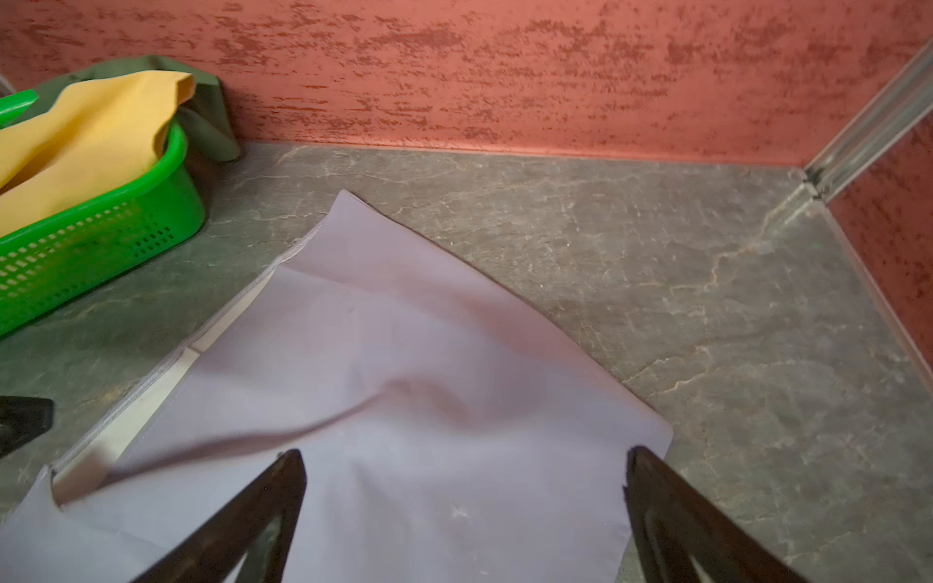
### Is the fingertip distance to the green basket at 82,246 shorter than 35 inches? Yes or no?
yes

